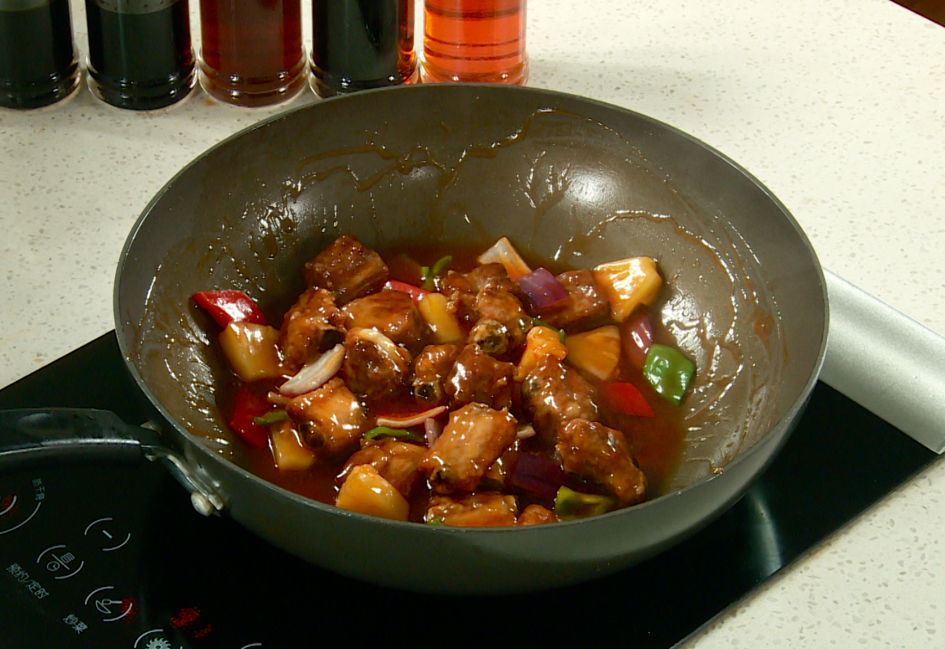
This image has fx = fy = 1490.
The red bell pepper piece near (229, 307) — real length? A rough figure will do. roughly 4cm
Before the grasp: does the fried pork rib near (468, 448) fit within a 1.3cm grip aperture? (yes/no) no
Check the length of the fried pork rib near (468, 448). A rough figure will do. roughly 4cm
Estimate the distance between the camera and the fried pork rib near (468, 448). A rough figure will do. roughly 62cm
